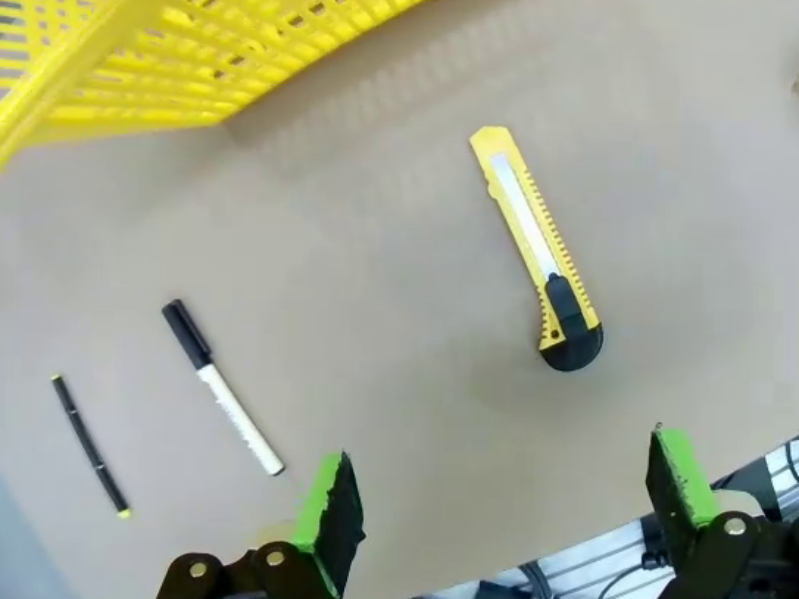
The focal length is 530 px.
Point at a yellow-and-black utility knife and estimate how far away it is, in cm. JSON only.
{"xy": [537, 249], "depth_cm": 29.7}
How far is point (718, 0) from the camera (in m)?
0.267
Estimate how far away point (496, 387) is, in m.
0.315
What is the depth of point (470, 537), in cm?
33.3
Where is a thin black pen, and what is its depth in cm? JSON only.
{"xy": [90, 445], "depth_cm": 36.1}
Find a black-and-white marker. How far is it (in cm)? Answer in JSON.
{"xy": [219, 386], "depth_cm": 33.1}
